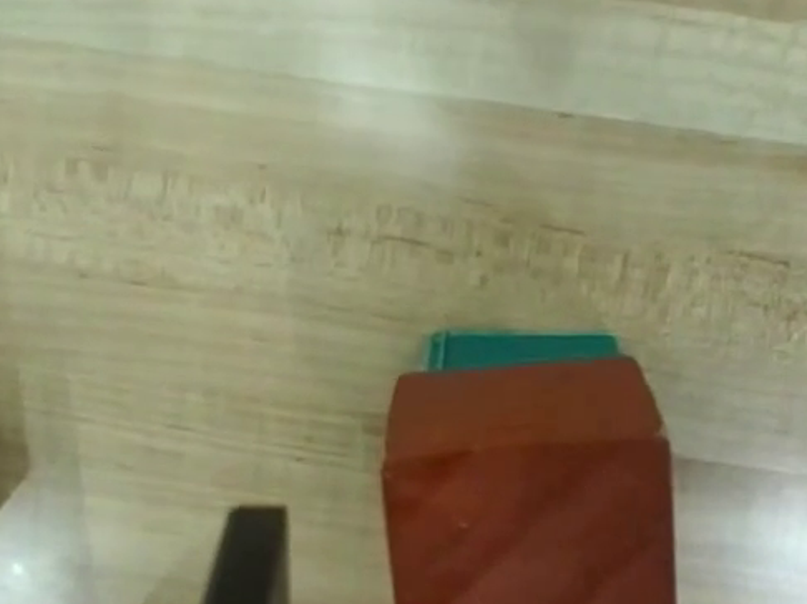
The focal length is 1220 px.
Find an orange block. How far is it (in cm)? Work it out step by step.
Pixel: (532, 555)
Endpoints: (385, 536), (673, 520)
Size in pixels = sqrt((673 - 385)**2 + (536 - 520)**2) = 288 px
Real size ~ 4.8 cm
Distance = focal length * real size / size in pixels = 1220 * 4.8 / 288 = 20.3 cm
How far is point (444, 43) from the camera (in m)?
0.279
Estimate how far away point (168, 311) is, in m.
0.303
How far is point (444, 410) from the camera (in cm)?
22.2
